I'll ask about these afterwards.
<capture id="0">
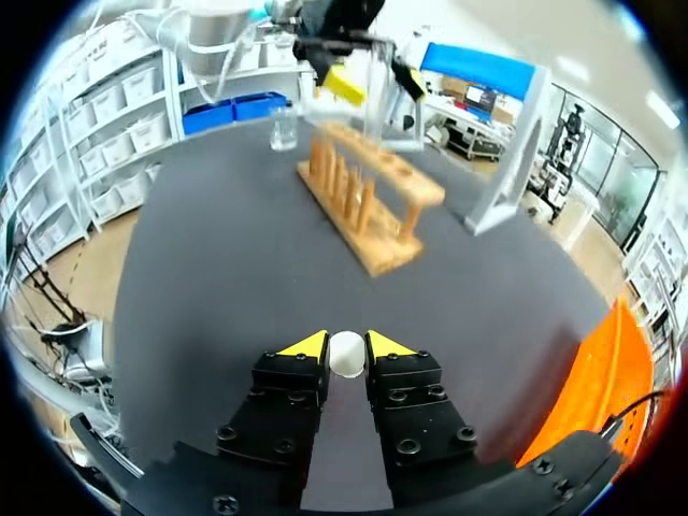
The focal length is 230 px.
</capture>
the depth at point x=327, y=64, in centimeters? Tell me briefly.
Point x=327, y=64 sits 15.0 cm from the camera.
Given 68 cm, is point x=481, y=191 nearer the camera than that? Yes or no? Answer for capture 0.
yes
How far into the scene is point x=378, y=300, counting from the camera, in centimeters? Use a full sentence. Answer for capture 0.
From the look of it, point x=378, y=300 is 20.9 cm from the camera.
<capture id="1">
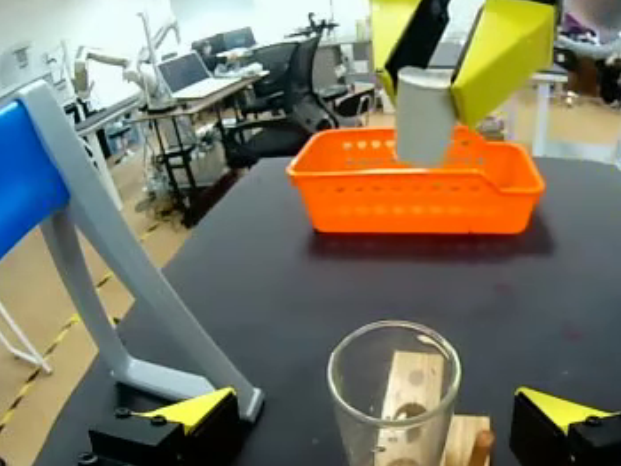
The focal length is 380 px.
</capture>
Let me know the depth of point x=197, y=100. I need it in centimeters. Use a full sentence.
From the viewpoint of this photo, point x=197, y=100 is 185.4 cm away.
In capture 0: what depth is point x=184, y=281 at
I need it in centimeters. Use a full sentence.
Seen from the camera, point x=184, y=281 lies at a depth of 19.8 cm.
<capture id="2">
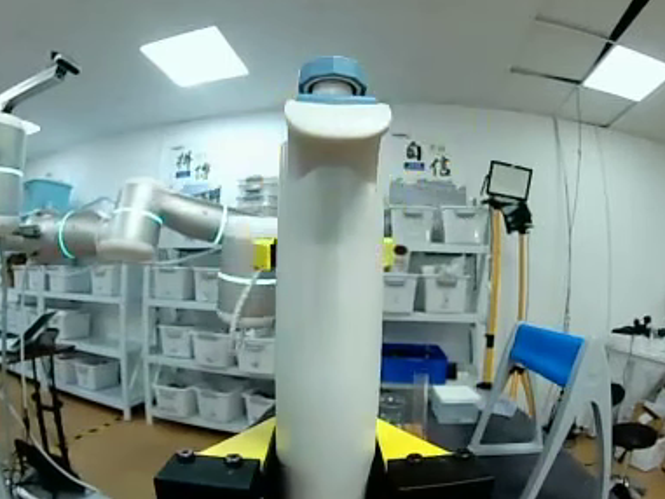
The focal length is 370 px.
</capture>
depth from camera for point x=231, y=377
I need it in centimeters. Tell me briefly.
The distance from the camera to point x=231, y=377 is 261.8 cm.
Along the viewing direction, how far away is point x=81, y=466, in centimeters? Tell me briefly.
From the lens, point x=81, y=466 is about 148.1 cm away.
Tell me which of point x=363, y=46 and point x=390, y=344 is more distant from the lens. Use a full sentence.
Between point x=363, y=46 and point x=390, y=344, the object deeper in the scene is point x=390, y=344.
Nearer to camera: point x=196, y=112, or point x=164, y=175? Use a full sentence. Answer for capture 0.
Out of point x=196, y=112 and point x=164, y=175, closest to the camera is point x=164, y=175.
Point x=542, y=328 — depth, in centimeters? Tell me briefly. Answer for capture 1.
The camera sees point x=542, y=328 at a depth of 28.1 cm.
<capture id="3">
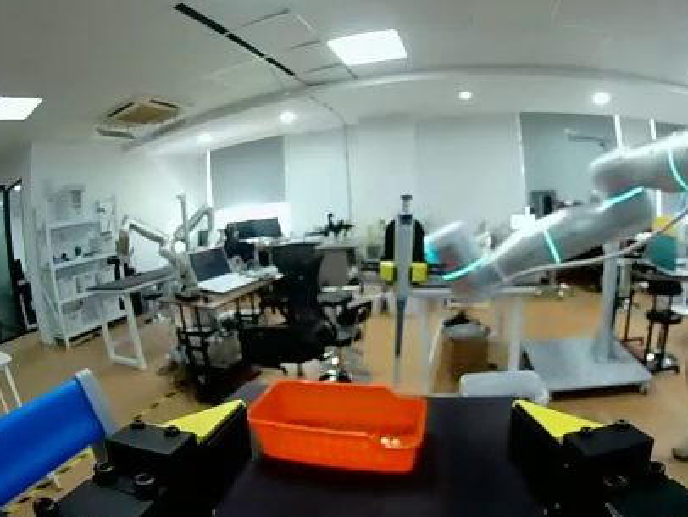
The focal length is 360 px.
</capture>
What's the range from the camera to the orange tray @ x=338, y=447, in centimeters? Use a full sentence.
The camera's distance to the orange tray @ x=338, y=447 comes out to 50.4 cm.
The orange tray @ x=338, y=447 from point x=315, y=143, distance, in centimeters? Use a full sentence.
Taking depth into account, the orange tray @ x=338, y=447 and point x=315, y=143 are 549.1 cm apart.
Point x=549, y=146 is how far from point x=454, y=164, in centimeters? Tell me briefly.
As the crow flies, point x=454, y=164 to point x=549, y=146 is 151.9 cm.
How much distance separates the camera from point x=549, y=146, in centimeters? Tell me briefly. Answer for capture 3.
Looking through the camera, point x=549, y=146 is about 454.3 cm away.
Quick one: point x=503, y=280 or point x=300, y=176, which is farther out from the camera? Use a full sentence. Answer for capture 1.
Seen from the camera, of point x=300, y=176 and point x=503, y=280 the further one is point x=300, y=176.
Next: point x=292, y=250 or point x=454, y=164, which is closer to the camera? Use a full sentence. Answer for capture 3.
Of point x=292, y=250 and point x=454, y=164, the shallower in depth is point x=292, y=250.
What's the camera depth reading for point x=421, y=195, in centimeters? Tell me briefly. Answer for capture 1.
Point x=421, y=195 has a depth from the camera of 39.7 cm.
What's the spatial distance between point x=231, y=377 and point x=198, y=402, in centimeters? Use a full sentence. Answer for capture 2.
In the real scene, point x=231, y=377 and point x=198, y=402 are separated by 37.5 cm, point to point.
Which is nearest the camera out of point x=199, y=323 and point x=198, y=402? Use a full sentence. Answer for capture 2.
Of point x=199, y=323 and point x=198, y=402, the shallower in depth is point x=198, y=402.
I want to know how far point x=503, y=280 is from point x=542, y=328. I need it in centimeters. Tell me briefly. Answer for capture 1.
The Euclidean distance from point x=503, y=280 to point x=542, y=328 measures 7.2 cm.
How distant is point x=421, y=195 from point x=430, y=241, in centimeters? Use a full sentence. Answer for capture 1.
Measured point to point, point x=430, y=241 and point x=421, y=195 are 5.8 cm apart.
